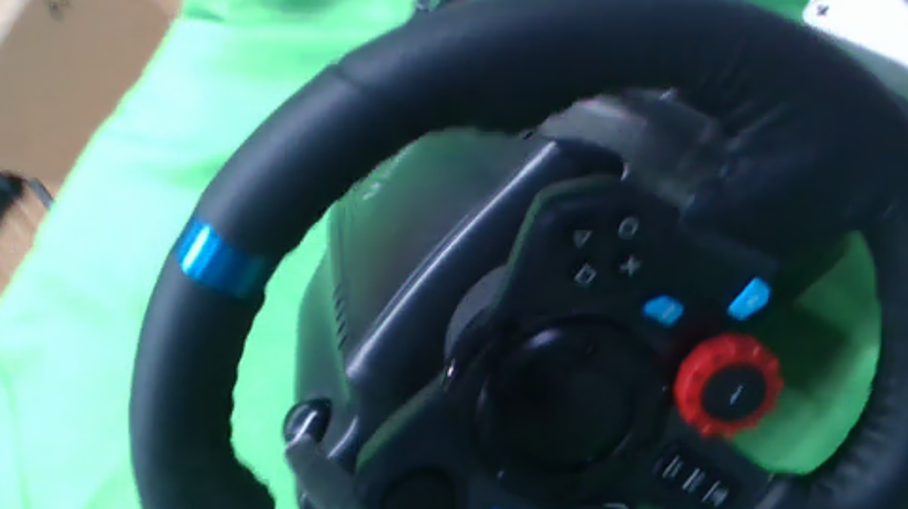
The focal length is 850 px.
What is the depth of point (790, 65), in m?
0.23
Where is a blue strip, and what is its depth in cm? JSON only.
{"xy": [227, 270], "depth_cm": 22.7}
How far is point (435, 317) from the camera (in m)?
0.33
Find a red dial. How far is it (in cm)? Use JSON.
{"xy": [727, 381], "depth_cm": 28.4}
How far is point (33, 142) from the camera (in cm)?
162.4
